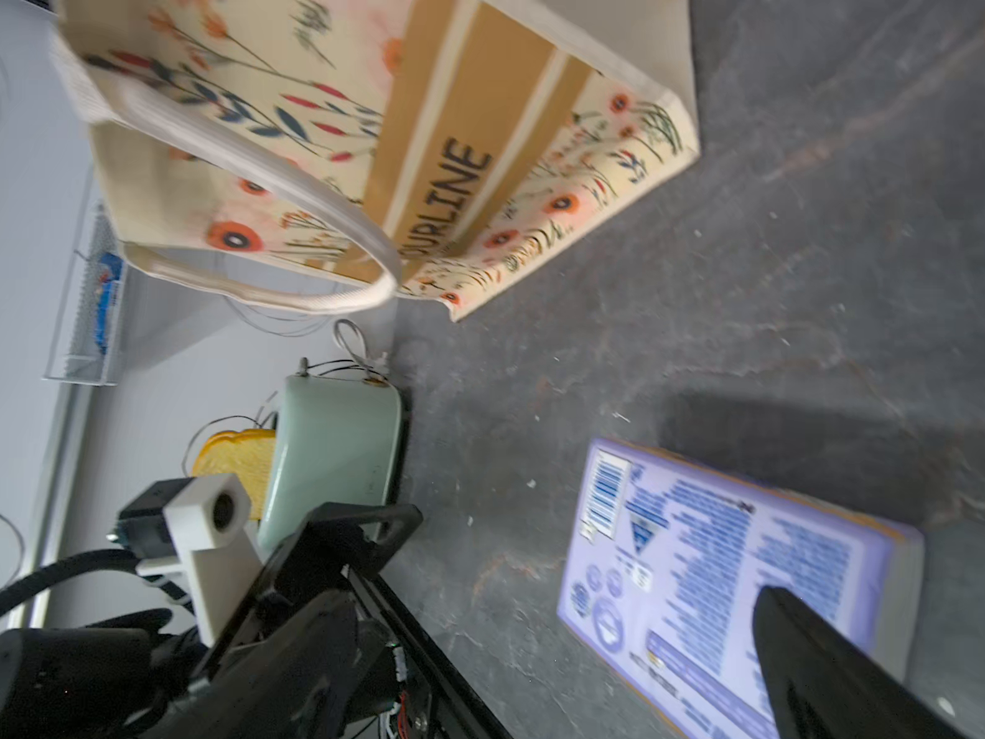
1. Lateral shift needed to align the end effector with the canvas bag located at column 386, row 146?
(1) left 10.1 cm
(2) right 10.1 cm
1
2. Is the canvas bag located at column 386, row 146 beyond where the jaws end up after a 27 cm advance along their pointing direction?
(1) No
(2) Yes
1
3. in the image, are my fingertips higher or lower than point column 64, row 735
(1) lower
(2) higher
2
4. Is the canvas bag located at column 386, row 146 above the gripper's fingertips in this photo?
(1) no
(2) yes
2
